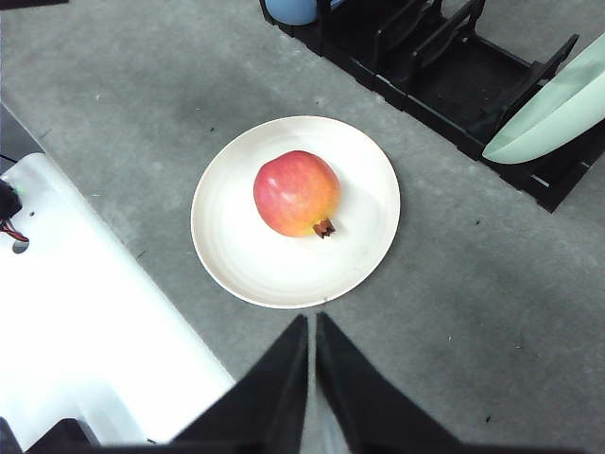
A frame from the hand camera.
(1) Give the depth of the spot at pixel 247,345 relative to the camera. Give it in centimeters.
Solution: Roughly 38.5 centimeters.
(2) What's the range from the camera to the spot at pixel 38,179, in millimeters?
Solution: 495 millimeters from the camera.
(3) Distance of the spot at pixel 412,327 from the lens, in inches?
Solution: Maybe 14.6 inches.
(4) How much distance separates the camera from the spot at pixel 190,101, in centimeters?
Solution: The spot at pixel 190,101 sits about 50.8 centimeters away.
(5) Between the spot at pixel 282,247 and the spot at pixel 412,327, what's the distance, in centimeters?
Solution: Close to 14.1 centimeters.
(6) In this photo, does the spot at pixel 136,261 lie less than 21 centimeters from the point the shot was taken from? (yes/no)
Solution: no
